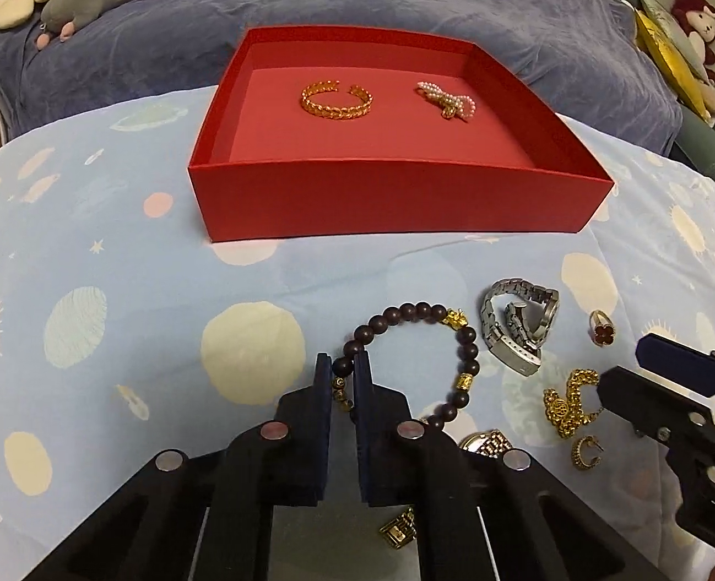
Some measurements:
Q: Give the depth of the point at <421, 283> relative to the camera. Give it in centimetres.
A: about 16.7 centimetres
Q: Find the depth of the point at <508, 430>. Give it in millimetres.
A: about 131 millimetres
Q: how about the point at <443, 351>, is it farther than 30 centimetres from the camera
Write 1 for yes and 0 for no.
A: 0
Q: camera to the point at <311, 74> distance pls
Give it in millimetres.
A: about 283 millimetres
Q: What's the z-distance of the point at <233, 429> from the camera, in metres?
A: about 0.120 metres
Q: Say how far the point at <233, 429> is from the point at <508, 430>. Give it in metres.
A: about 0.116 metres
